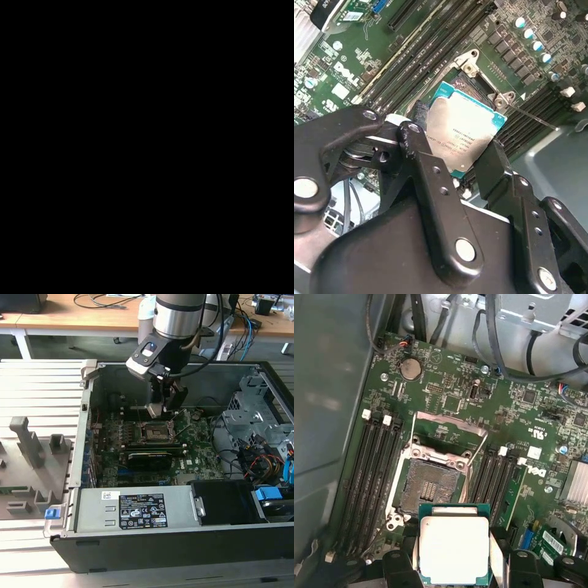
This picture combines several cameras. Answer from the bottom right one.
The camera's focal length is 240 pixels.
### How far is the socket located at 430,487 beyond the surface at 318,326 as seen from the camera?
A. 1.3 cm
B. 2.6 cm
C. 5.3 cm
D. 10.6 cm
D

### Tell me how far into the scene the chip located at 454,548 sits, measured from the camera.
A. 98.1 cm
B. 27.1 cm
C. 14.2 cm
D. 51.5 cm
C

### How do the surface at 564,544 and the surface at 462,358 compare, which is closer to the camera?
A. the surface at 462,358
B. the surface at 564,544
B

